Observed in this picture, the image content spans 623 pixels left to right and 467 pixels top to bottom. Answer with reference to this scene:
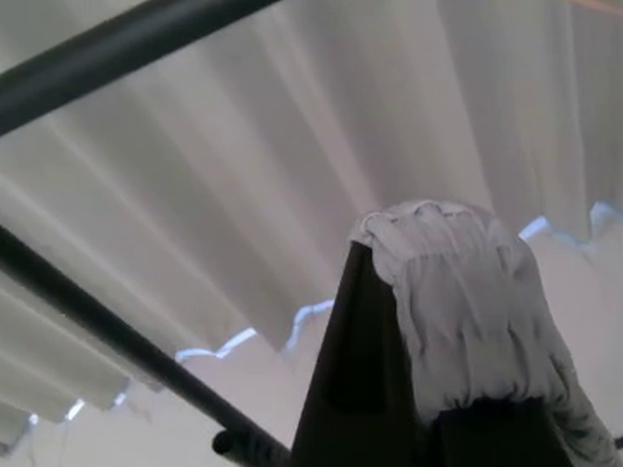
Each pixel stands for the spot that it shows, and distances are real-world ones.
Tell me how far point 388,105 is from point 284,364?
752 mm

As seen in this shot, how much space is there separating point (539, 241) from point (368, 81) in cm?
66.1

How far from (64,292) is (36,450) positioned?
1487 mm

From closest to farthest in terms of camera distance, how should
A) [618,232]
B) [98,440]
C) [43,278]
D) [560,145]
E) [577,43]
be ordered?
[43,278] → [577,43] → [560,145] → [618,232] → [98,440]

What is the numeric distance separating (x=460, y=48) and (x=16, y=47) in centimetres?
72.8

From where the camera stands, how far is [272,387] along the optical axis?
1.44m

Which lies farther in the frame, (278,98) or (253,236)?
(253,236)

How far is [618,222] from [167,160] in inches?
42.07

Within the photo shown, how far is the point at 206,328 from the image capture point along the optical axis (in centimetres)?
150.2

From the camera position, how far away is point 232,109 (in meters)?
1.03

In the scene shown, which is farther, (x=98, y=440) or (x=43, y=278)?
(x=98, y=440)

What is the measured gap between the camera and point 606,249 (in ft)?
4.24

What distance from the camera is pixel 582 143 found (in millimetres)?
1108

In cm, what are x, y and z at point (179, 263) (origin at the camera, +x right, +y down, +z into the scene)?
(-29.8, 7.0, 129.3)

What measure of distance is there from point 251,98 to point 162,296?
1.930 feet

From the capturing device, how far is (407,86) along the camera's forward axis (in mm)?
1041

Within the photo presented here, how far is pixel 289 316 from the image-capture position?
1501mm

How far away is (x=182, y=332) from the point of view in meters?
1.51

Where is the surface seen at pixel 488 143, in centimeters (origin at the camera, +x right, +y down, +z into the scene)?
(37.5, -18.9, 115.1)

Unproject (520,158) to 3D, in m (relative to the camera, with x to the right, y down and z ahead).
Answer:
(0.467, -0.165, 1.205)

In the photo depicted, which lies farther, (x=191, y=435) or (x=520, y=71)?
(x=191, y=435)

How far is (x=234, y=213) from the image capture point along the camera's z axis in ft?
4.10

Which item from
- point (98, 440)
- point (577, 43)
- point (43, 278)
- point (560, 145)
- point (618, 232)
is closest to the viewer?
point (43, 278)
